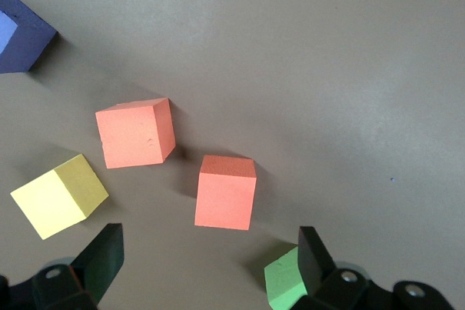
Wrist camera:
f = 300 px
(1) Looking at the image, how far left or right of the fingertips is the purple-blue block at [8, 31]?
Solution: 7.9in to the left
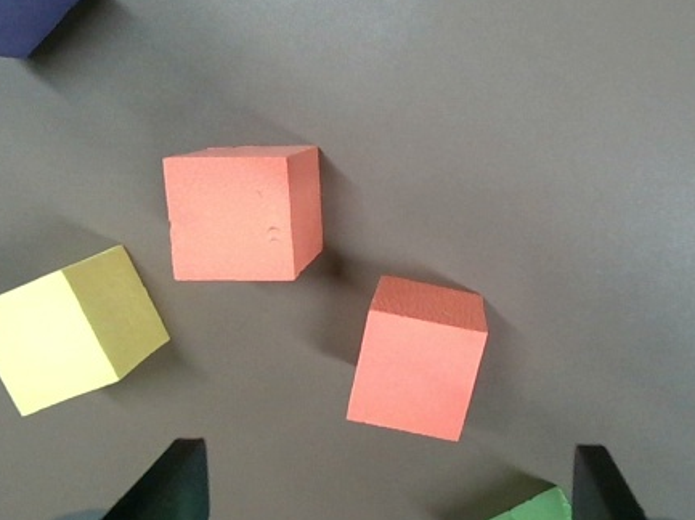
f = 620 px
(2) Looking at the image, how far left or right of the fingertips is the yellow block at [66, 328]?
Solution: 6.9in to the left
